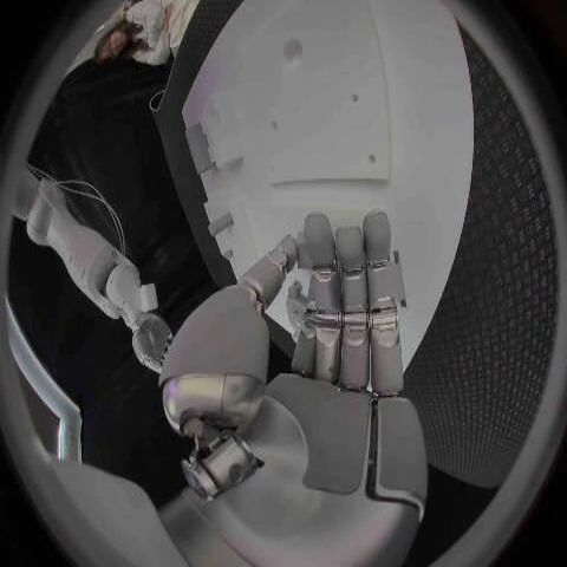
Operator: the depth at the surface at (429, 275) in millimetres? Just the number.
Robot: 83
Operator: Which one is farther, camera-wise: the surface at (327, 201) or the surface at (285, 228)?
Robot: surface at (285, 228)
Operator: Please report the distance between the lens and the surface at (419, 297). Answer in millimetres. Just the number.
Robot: 95
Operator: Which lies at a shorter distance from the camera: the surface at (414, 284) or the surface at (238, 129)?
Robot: surface at (414, 284)
